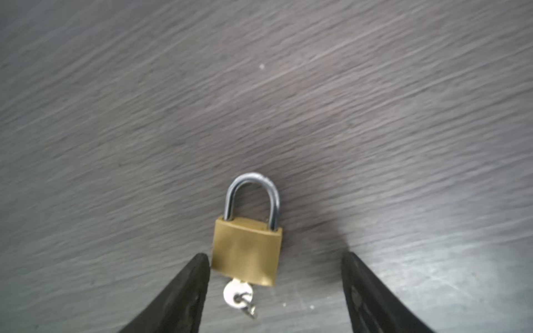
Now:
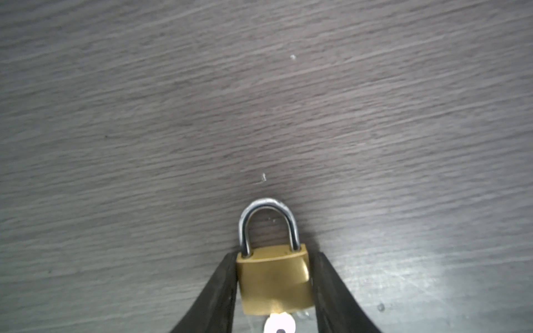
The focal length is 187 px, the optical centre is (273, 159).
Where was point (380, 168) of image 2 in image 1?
[361, 156]
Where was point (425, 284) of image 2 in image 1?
[431, 269]
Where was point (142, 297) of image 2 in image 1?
hidden
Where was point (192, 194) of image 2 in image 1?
[193, 204]
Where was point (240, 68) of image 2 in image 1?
[218, 86]
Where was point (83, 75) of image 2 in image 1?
[97, 117]
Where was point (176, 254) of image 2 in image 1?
[187, 259]
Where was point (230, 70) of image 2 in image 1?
[210, 89]
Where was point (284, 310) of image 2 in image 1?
moved
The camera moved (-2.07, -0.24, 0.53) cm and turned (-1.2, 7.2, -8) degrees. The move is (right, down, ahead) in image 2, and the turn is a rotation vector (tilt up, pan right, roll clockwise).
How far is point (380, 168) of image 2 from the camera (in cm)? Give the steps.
Same point in image 1: (361, 156)
Lens distortion: small
With the camera's turn undone = (361, 156) rotated by (1.2, -7.2, 8) degrees = (334, 162)
Shift in x = 334 - 380 = -46 px
Pixels from centre = 334 - 273 = 61 px
Depth = (focal length * move right - pixels from centre * move ahead) / shift = (187 * (-2.07) - 61 * 0.53) / (-46) = (-387.09 - 32.33) / (-46) = -419.42 / (-46) = 9.1 cm
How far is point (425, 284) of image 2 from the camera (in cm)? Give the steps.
Same point in image 1: (431, 269)
Lens distortion: small, but non-square pixels can throw off triangulation
Depth: about 9.6 cm
